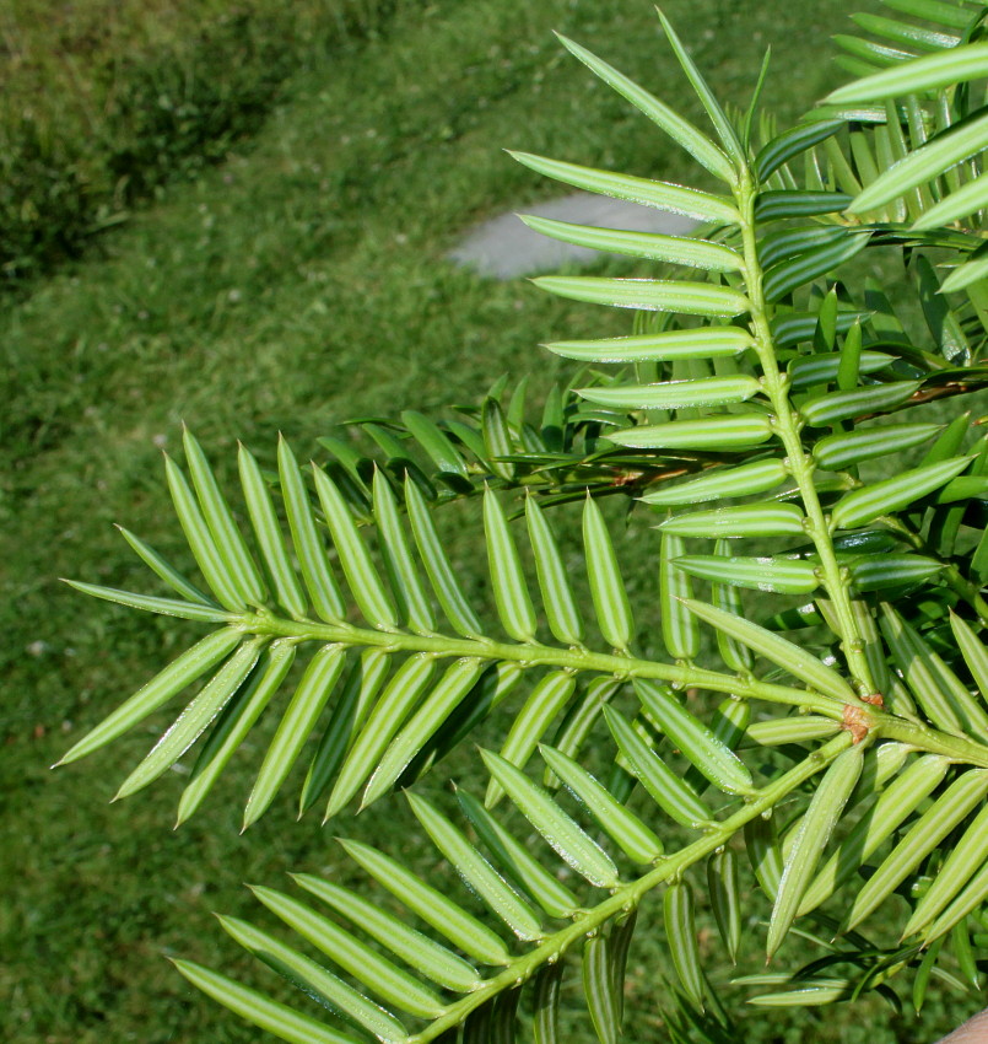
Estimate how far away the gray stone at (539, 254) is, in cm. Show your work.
Endpoints: (451, 258), (696, 223)
Real span ≈ 21.5 cm
Span in the image = √((696 − 451)² + (258 − 223)²) = 247 px
Focal length ≈ 1610 px
Depth = focal length × real span / span in the image = 1610 × 21.5 / 247 = 140.1 cm
